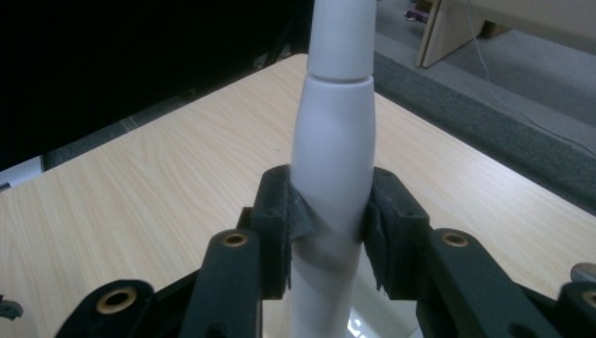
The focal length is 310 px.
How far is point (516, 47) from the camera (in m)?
1.564
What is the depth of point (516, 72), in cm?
142.9
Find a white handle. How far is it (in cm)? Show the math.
Location: (335, 141)
Edges: (291, 166), (373, 171)
Span in the image = √((373 - 291)² + (171 - 166)²) = 82 px
Real span ≈ 2.3 cm
Depth = focal length · real span / span in the image = 310 · 2.3 / 82 = 8.7 cm
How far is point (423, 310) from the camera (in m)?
0.072
